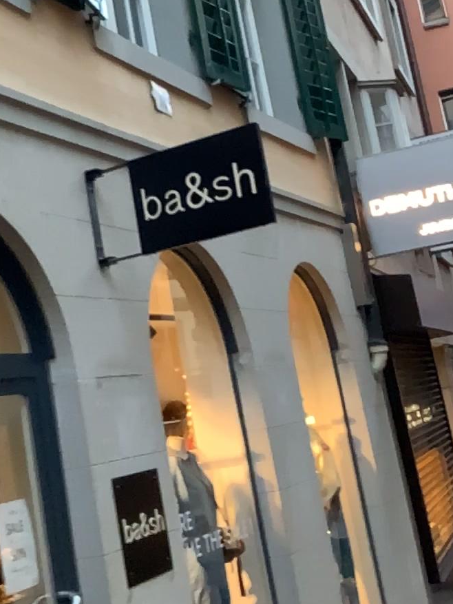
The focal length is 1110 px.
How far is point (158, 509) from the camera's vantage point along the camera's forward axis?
4.52 metres

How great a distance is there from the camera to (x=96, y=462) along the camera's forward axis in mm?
4250

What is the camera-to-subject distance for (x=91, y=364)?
430 centimetres

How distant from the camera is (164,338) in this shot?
4.96 m

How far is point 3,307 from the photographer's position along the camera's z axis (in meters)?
4.21

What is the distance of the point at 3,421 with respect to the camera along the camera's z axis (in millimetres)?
4311

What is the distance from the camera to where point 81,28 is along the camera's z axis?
4.75m

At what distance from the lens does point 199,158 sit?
4569mm

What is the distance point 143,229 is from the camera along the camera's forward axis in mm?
4480
